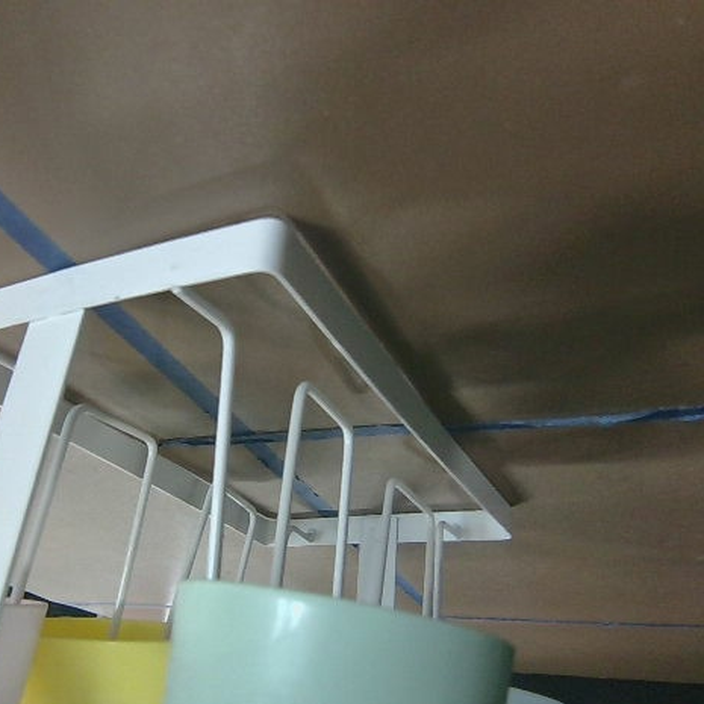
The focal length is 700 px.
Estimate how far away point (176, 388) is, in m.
0.249
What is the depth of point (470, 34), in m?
0.115
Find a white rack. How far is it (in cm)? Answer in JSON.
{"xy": [52, 302], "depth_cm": 18.4}
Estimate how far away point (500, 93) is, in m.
0.125
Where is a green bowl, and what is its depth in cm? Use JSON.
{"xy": [264, 657], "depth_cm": 12.5}
